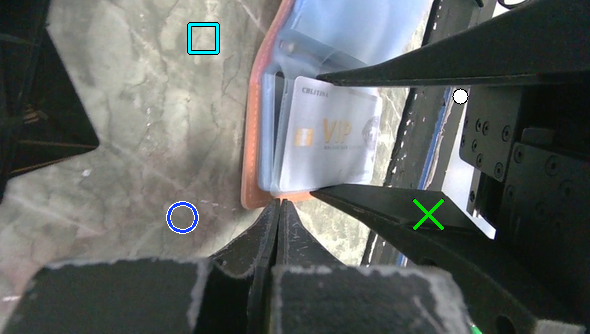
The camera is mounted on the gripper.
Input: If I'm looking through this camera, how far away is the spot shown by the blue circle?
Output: It's 12.9 cm away.
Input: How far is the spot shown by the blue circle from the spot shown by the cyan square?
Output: My estimate is 7.5 cm.
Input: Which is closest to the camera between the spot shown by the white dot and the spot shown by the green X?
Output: The spot shown by the green X is closer.
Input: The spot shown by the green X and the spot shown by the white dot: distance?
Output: ~24.0 cm
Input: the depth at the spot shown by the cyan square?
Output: Depth: 11.9 cm.
